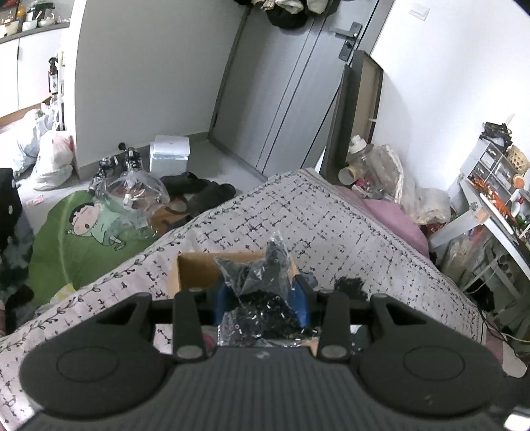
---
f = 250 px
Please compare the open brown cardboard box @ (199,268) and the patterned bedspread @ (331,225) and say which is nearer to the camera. open brown cardboard box
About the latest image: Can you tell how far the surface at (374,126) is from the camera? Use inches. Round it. 39
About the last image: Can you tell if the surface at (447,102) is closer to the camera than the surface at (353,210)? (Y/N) N
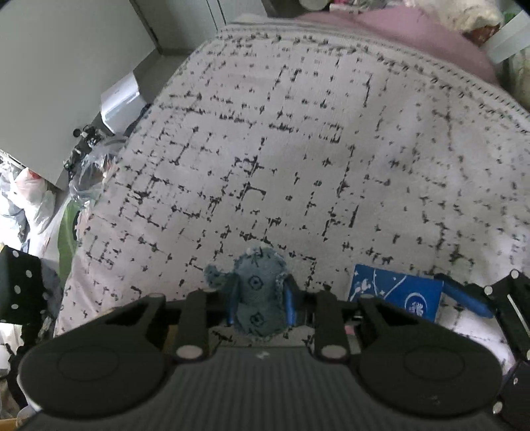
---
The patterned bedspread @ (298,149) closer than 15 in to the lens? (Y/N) Y
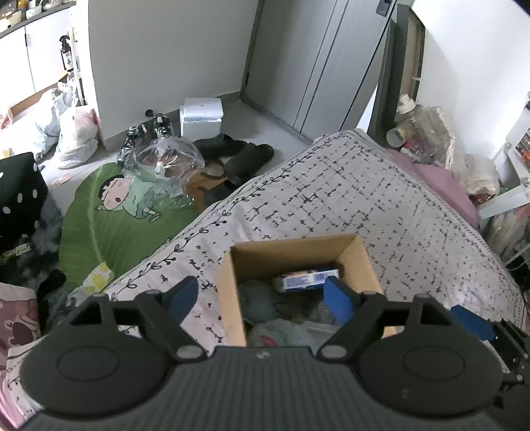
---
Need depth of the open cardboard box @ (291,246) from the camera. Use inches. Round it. 10
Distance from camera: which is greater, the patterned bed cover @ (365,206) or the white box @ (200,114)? white box
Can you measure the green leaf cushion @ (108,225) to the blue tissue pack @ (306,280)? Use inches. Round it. 32
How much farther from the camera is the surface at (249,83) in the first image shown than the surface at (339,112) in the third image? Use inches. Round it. 7
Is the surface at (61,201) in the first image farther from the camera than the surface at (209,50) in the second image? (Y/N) Y
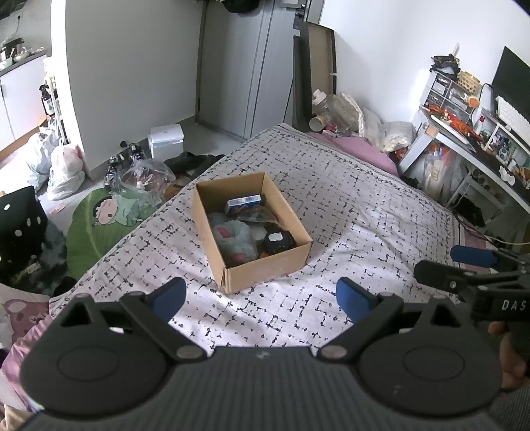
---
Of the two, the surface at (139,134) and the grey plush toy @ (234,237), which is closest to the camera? grey plush toy @ (234,237)
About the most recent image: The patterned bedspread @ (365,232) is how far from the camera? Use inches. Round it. 22
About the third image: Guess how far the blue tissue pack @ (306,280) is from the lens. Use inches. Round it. 11
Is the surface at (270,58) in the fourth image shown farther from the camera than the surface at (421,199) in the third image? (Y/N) Y
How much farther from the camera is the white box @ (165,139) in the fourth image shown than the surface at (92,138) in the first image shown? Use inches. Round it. 14
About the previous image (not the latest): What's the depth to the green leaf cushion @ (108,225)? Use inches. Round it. 32
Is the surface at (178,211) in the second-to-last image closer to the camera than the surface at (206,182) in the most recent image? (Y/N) N
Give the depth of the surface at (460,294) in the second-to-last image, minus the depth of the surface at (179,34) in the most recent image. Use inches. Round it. -30
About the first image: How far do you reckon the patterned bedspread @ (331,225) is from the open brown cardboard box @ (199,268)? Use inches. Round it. 14
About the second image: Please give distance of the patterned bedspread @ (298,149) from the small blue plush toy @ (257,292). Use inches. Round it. 5
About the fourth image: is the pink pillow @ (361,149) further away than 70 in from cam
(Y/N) N
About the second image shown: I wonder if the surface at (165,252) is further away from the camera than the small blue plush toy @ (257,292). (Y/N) Y
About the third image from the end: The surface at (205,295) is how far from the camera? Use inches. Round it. 4
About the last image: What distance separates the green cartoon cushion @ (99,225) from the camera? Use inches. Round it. 39
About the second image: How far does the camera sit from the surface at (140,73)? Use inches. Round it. 41
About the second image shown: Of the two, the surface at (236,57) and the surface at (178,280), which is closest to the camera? surface at (178,280)
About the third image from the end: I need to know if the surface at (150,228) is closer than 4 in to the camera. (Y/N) N
